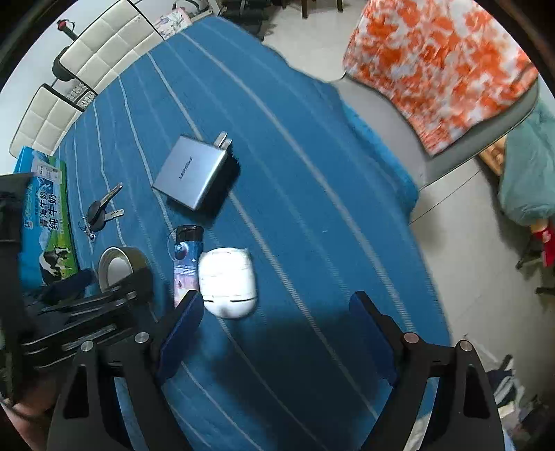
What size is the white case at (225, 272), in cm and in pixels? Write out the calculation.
Physical size: about 5.6 cm
Edge pixels: (222, 247), (231, 319)
Size in the image = sqrt((231 - 222)^2 + (319 - 247)^2) = 73 px
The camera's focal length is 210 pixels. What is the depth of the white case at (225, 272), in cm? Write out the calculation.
Distance from the camera = focal length * physical size / size in the image = 210 * 5.6 / 73 = 16.1 cm
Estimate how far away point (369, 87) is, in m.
0.463
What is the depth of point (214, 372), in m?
0.170
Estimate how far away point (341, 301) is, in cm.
16.0
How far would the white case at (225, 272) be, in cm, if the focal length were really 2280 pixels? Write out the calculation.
Distance from the camera = focal length * physical size / size in the image = 2280 * 5.6 / 73 = 174.9 cm
